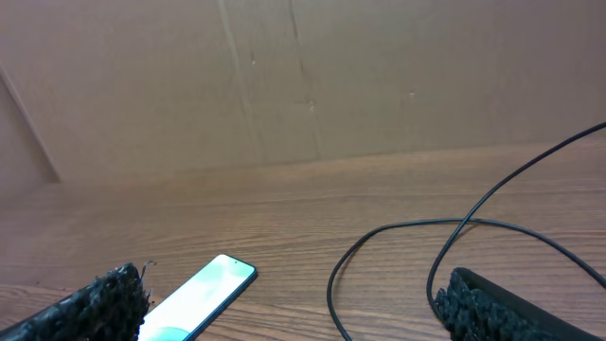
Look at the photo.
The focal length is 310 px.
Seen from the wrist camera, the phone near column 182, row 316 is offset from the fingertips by 13.0 cm left.
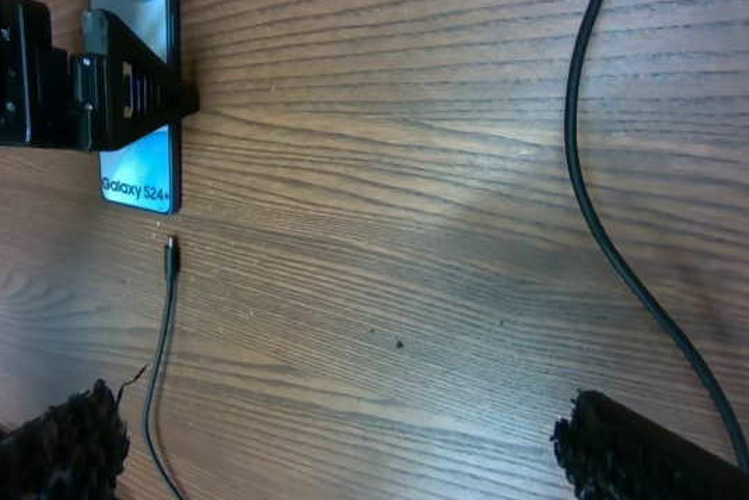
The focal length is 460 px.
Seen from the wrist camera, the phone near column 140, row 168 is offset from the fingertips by 15.0 cm left.
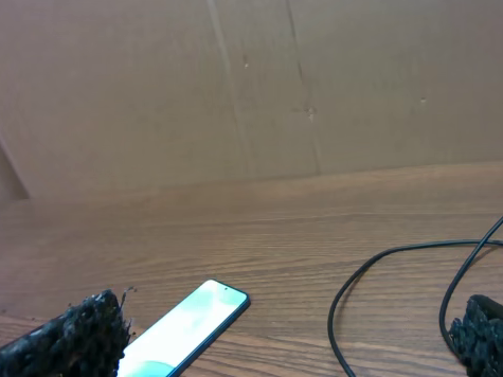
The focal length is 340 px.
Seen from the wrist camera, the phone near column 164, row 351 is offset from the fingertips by 13.1 cm left.
